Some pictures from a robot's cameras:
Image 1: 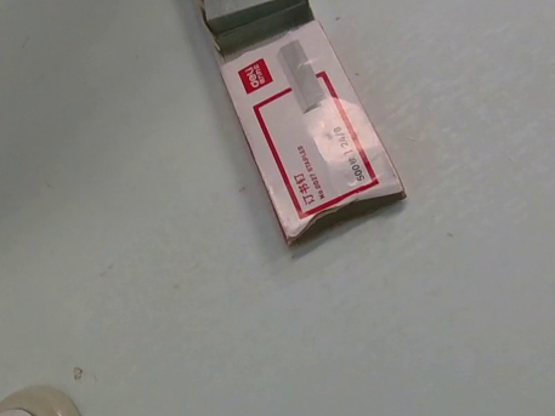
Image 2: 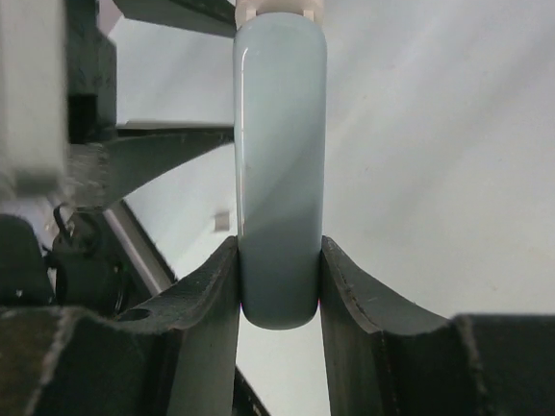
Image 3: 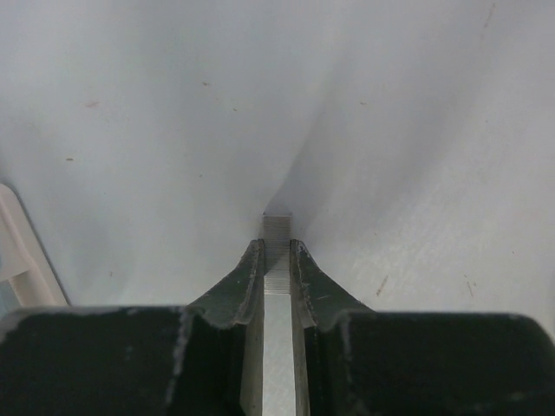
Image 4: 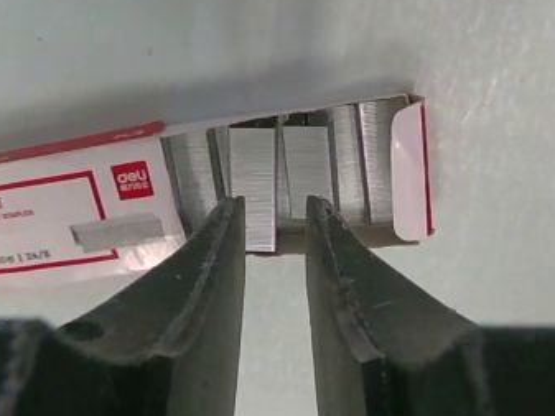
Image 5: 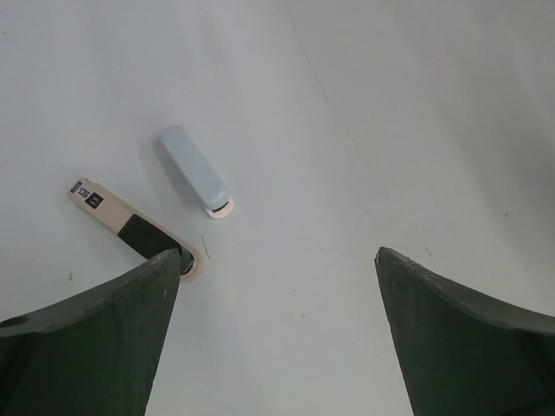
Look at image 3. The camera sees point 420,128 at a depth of 14 centimeters.
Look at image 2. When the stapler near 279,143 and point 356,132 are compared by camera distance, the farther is point 356,132.
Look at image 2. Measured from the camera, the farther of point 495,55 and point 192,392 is point 495,55.
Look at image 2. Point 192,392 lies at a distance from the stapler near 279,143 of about 8 centimeters.
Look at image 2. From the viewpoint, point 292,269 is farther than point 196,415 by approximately 5 centimeters.
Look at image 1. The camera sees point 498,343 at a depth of 15 centimeters.
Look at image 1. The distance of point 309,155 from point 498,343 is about 9 centimeters.
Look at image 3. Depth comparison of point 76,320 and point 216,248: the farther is point 216,248.
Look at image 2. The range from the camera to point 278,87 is 12 centimeters.
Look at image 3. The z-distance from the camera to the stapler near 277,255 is 15 centimeters.
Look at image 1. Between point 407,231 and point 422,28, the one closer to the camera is point 407,231.
